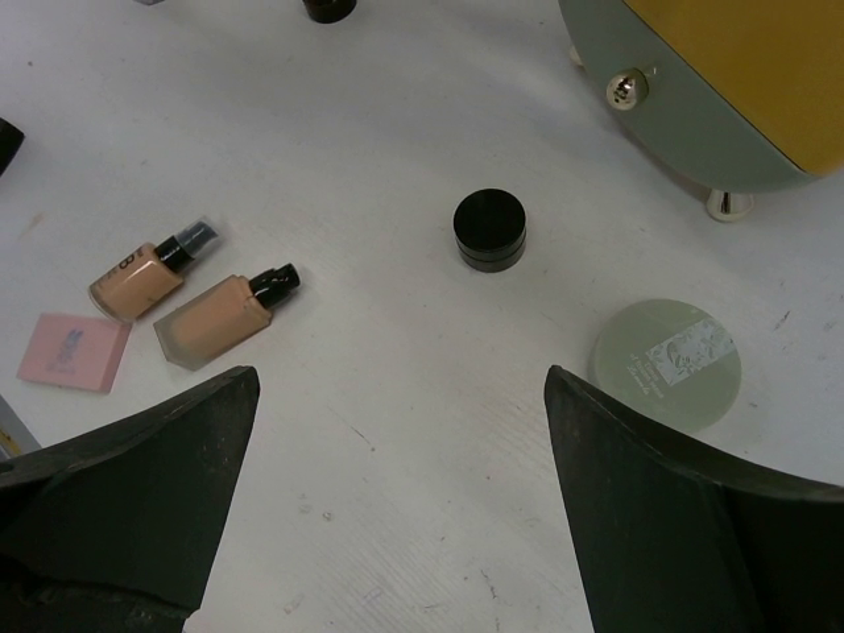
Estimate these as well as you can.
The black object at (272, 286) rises 2.7 cm from the work surface.
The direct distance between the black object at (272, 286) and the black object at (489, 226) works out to 14.7 cm.
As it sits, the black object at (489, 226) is 3.2 cm tall.
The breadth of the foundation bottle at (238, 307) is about 4.1 cm.
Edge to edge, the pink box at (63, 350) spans 5.3 cm.
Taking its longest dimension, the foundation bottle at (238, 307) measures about 10.3 cm.
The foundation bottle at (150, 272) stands 3.4 cm high.
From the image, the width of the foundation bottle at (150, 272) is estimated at 3.7 cm.
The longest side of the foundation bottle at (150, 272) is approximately 9.3 cm.
